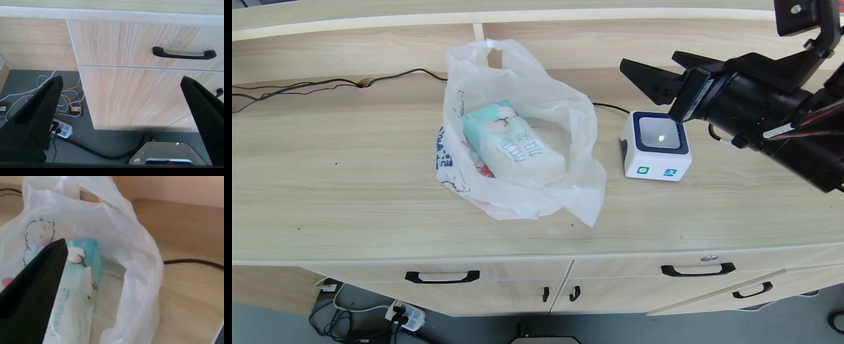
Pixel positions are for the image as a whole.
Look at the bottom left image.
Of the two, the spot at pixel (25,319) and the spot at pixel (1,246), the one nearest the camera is the spot at pixel (25,319).
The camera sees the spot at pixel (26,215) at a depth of 35.4 cm.
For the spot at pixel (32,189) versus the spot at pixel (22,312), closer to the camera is the spot at pixel (22,312).
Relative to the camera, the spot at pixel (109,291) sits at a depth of 35.8 cm.
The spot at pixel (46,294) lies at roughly 10.2 cm from the camera.
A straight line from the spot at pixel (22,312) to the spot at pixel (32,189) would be 30.8 cm long.
